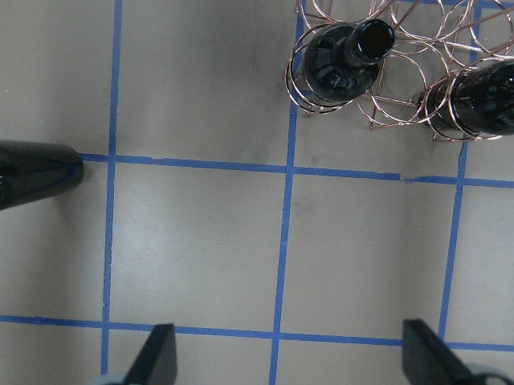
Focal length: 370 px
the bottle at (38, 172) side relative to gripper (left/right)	Left.
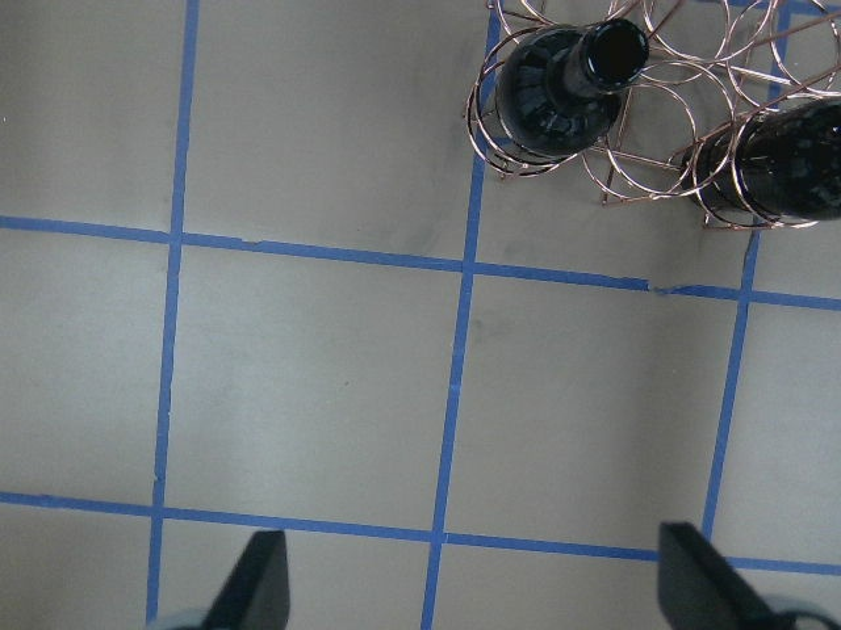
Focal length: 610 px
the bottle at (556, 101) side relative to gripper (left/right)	Right.
